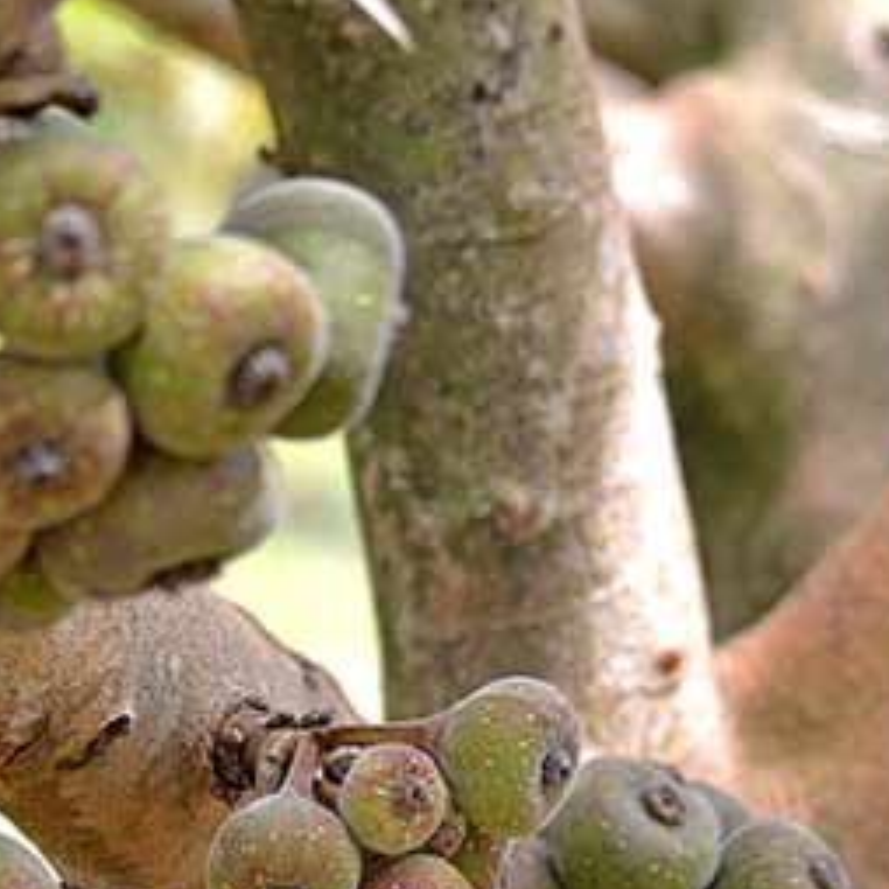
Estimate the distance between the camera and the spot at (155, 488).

Close to 57.7 cm.

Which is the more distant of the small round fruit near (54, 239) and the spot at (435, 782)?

the spot at (435, 782)

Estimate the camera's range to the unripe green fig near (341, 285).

Roughly 59.5 cm from the viewpoint.

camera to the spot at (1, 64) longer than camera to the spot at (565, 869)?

no

